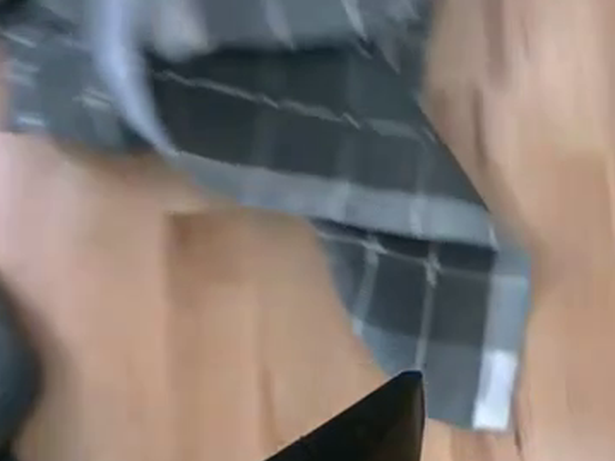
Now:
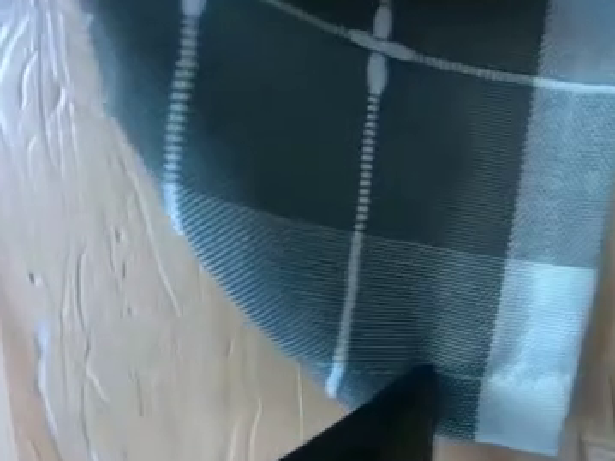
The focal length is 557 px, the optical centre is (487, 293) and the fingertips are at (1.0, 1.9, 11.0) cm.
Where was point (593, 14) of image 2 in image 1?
[513, 254]
